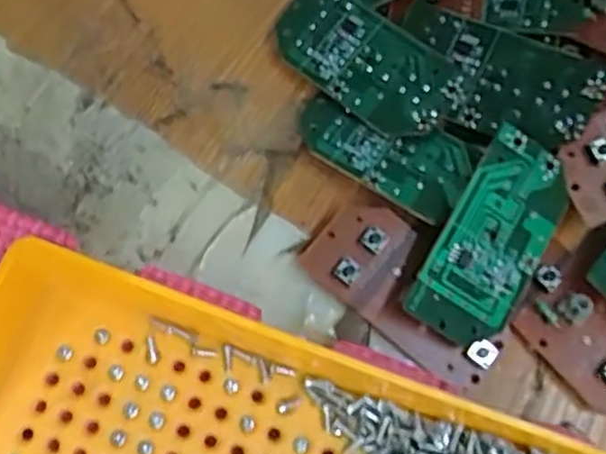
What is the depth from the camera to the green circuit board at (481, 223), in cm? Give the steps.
Edges: (543, 147), (439, 334)
True size across the line of sight ≈ 5.9 cm
Size in pixels = √((543 - 439)² + (334 - 147)²) = 214 px
Focal length ≈ 670 px
Depth = focal length · true size / size in pixels = 670 · 5.9 / 214 = 18.5 cm
